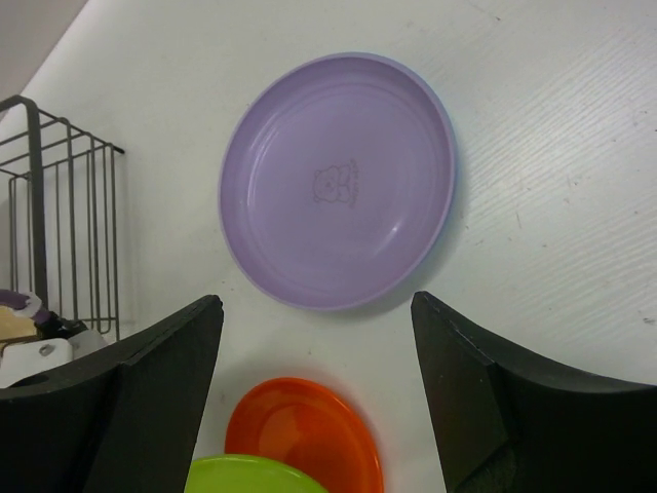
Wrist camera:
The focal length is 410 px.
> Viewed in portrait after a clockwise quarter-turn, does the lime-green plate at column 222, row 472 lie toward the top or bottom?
top
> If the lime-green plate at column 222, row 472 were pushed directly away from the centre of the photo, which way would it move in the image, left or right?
left
